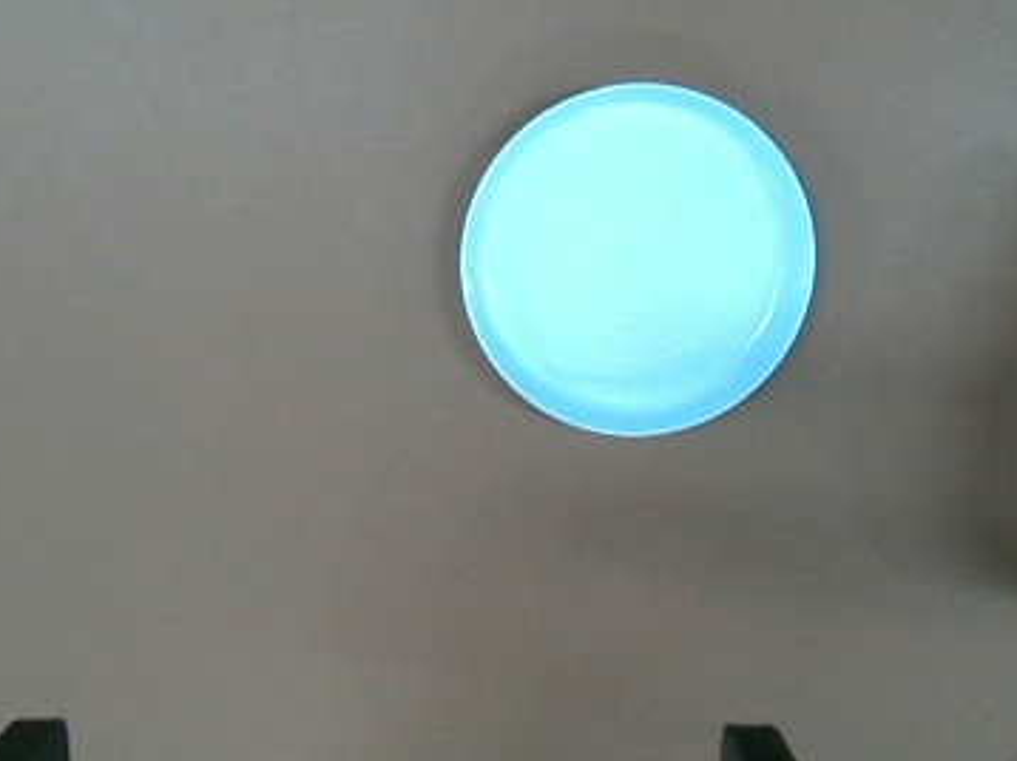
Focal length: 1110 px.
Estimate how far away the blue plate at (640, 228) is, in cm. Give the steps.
Real size ≈ 18.6 cm
Opposite edges: (637, 83), (637, 435)
Size in the image = 435 − 83 = 352 px
Distance = focal length × real size ÷ size in the image = 1110 × 18.6 ÷ 352 = 58.7 cm
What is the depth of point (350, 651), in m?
0.639
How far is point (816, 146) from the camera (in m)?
0.584
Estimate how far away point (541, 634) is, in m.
0.635
